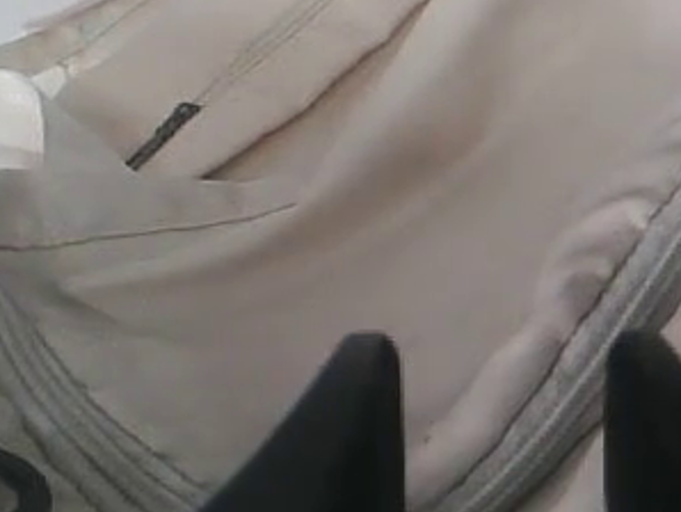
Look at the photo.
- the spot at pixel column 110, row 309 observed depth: 39 cm
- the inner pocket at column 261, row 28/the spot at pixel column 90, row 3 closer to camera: the inner pocket at column 261, row 28
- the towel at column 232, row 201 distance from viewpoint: not in the image
